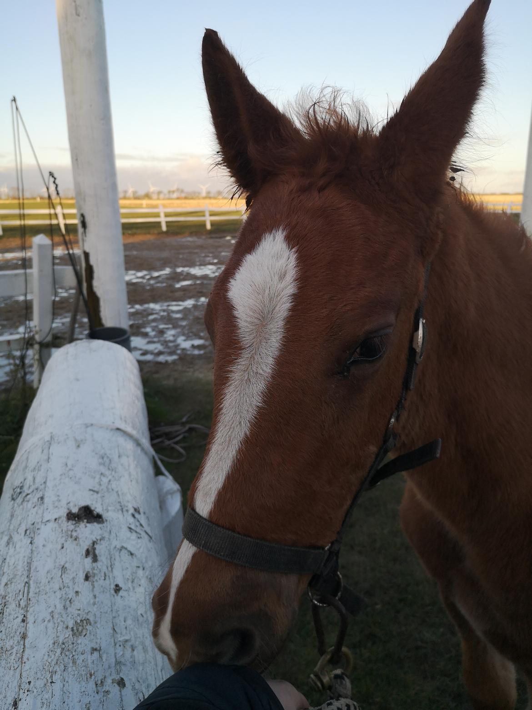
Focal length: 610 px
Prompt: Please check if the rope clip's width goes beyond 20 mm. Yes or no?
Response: yes

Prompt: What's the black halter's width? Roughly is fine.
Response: 188 mm

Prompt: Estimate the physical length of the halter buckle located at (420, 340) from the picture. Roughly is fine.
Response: 46 mm

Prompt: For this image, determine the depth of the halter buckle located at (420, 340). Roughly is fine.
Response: 611 mm

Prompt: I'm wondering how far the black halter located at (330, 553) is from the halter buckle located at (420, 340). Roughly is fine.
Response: 235 mm

